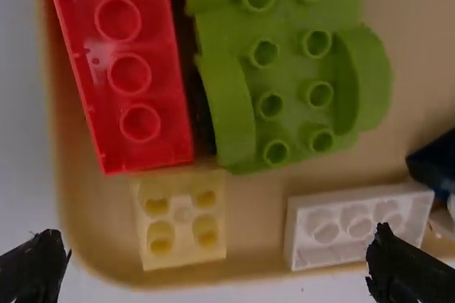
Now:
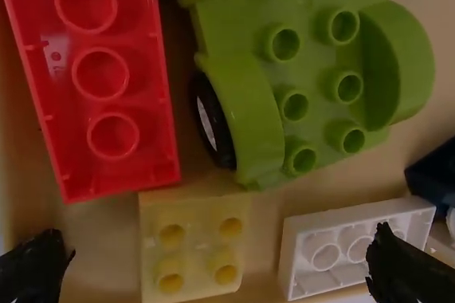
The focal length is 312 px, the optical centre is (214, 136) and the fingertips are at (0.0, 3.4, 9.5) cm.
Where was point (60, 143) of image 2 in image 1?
[99, 128]
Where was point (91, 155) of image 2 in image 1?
[123, 139]
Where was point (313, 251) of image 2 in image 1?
[314, 227]
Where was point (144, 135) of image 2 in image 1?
[164, 123]
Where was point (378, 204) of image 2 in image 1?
[378, 188]
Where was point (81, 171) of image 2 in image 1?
[115, 151]
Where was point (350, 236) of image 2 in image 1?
[349, 215]
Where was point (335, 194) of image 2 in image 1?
[337, 178]
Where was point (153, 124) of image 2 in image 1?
[171, 113]
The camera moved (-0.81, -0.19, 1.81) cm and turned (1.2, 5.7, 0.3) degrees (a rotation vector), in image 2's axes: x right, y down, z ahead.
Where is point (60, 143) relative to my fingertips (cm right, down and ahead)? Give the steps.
In image 1: (99, 128)
Lens distortion: small
With the camera's turn undone = (99, 128) rotated by (-1.2, -5.7, -0.3) degrees = (62, 135)
Shift in y = 135 - 143 = -8 px, too small to triangulate
Depth by eye: about 7.8 cm
Right of the camera = (x - centre x) * depth / focal length = (60 - 214) * 7.8 / 312 = -3.9 cm
Down from the camera = (y - centre y) * depth / focal length = (143 - 136) * 7.8 / 312 = 0.2 cm
Offset = (right, down, depth) - fingertips = (-3.9, 0.2, 7.8) - (0.0, 3.4, 9.5) = (-3.9, -3.2, -1.7) cm
Is that point where the fingertips would close? no
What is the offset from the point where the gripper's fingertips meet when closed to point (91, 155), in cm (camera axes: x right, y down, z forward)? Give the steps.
In image 1: (123, 139)
Lens distortion: small
With the camera's turn undone = (123, 139) rotated by (-1.2, -5.7, -0.3) degrees = (88, 146)
Shift in y = 146 - 155 = -9 px, too small to triangulate
Depth by eye: about 8.1 cm
Right of the camera = (x - centre x) * depth / focal length = (91 - 214) * 8.1 / 312 = -3.2 cm
Down from the camera = (y - centre y) * depth / focal length = (155 - 136) * 8.1 / 312 = 0.5 cm
Offset = (right, down, depth) - fingertips = (-3.2, 0.5, 8.1) - (0.0, 3.4, 9.5) = (-3.2, -2.9, -1.4) cm
Is that point where the fingertips would close? no
